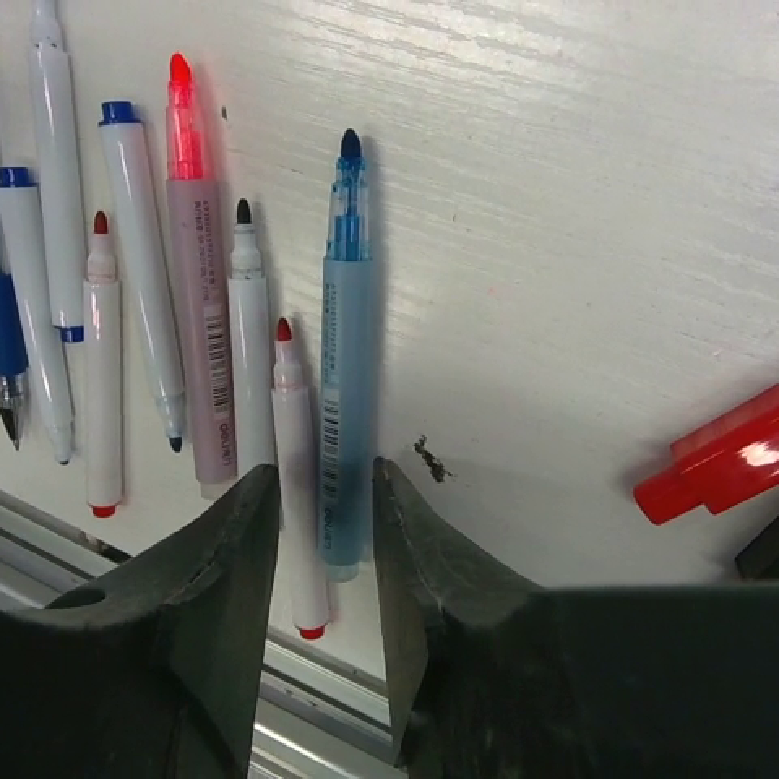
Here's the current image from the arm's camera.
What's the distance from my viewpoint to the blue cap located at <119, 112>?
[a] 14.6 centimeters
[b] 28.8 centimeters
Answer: a
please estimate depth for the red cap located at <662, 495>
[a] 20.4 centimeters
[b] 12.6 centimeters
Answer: b
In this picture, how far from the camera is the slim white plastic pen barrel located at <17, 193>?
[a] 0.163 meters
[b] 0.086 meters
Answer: a
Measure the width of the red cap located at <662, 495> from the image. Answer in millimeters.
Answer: 10 millimeters
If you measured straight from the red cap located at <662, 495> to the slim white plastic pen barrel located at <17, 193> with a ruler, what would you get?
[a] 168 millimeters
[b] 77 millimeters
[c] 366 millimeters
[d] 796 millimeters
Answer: a
